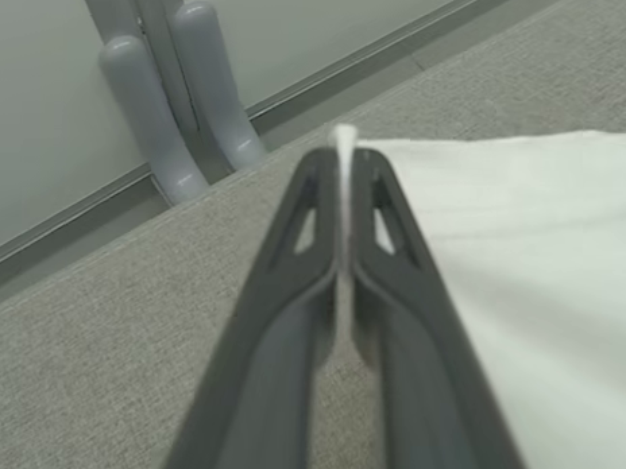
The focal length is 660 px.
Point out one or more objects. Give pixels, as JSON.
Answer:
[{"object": "held sleeve", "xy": [609, 317]}]

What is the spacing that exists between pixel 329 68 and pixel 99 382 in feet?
1.679

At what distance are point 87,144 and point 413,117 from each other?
1.214ft

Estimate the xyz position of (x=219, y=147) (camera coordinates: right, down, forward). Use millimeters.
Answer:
(-94, -89, 664)

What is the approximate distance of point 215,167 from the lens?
69.6cm

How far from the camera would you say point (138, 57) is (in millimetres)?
540

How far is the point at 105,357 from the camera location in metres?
0.262

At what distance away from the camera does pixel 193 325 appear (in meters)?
0.265

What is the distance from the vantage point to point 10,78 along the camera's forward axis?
1.632ft

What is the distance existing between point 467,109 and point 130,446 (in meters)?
0.210

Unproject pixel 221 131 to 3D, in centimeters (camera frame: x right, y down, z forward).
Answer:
(-9.0, -10.3, 65.1)

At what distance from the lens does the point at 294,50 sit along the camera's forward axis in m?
0.654

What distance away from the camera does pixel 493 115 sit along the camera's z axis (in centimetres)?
31.5

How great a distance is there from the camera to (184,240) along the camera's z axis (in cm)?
29.5
